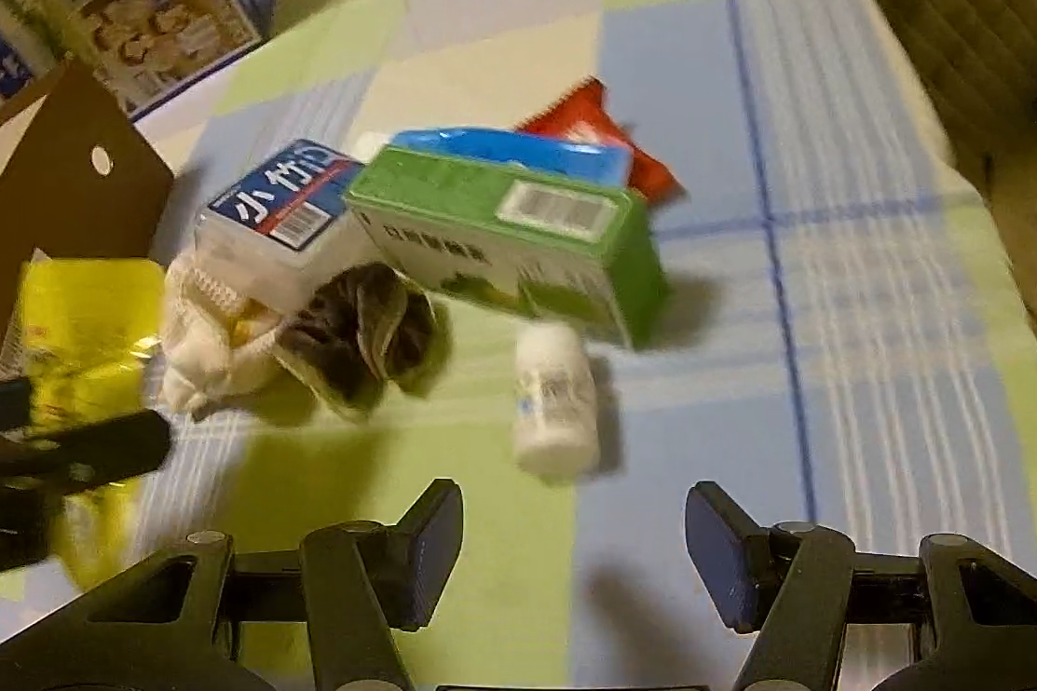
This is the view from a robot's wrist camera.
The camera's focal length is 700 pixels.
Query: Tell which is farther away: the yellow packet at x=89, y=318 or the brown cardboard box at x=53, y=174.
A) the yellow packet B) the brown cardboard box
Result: B) the brown cardboard box
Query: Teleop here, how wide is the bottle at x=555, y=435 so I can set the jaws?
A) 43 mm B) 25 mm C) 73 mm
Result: B) 25 mm
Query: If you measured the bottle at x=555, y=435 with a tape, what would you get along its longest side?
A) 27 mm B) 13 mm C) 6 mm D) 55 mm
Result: D) 55 mm
